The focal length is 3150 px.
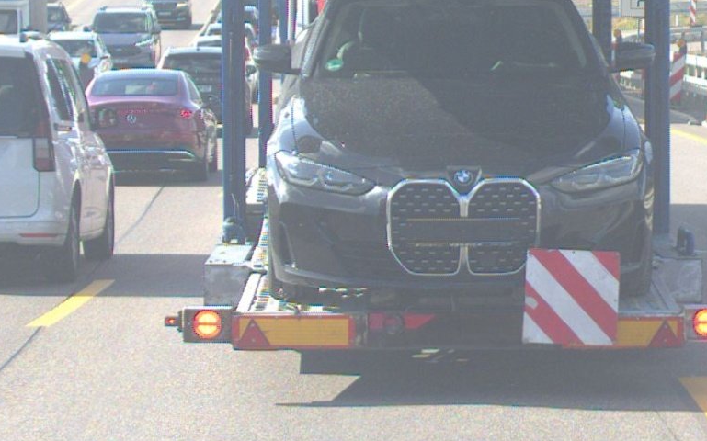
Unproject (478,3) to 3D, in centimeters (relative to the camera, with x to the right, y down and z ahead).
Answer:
(63, -109, 1587)

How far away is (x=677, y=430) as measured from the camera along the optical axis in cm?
1354

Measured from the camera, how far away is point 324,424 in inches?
553

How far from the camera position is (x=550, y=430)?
44.3ft

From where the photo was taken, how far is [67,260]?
2269cm

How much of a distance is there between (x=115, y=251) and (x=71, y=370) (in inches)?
356

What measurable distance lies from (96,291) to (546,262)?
8884mm

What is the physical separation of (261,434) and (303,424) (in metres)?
0.21

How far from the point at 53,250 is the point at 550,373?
725cm

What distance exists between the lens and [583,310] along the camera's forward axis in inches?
557

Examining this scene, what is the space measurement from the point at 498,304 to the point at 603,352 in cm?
178

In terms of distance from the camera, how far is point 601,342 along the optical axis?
1412cm

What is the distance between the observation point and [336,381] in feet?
50.2

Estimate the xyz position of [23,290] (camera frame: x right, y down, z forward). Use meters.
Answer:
(-2.33, 0.49, 22.40)

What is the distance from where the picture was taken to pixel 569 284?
1405 centimetres

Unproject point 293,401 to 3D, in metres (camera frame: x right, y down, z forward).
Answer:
(-0.28, 0.83, 14.64)

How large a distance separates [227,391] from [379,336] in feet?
5.00

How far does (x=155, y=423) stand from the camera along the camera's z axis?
14.1m
